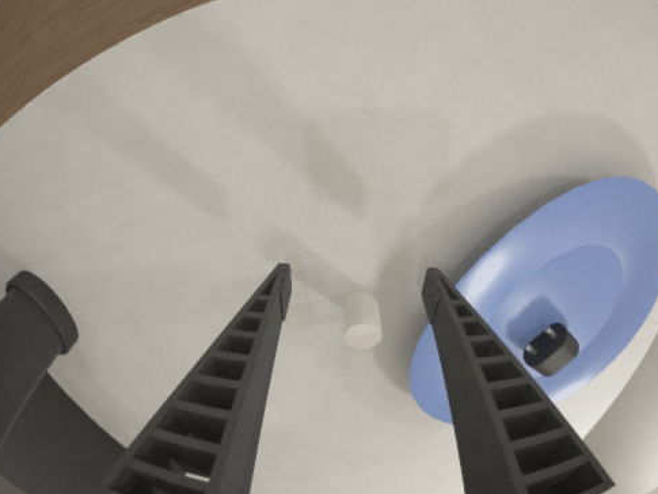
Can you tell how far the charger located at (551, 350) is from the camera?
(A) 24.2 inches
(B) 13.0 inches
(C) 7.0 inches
C
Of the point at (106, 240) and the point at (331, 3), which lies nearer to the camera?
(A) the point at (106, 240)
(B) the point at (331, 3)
B
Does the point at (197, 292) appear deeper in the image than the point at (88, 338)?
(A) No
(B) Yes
A
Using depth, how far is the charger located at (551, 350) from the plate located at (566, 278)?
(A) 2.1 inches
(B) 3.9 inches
A
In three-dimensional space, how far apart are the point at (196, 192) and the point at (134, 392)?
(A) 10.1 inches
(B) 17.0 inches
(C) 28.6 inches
A
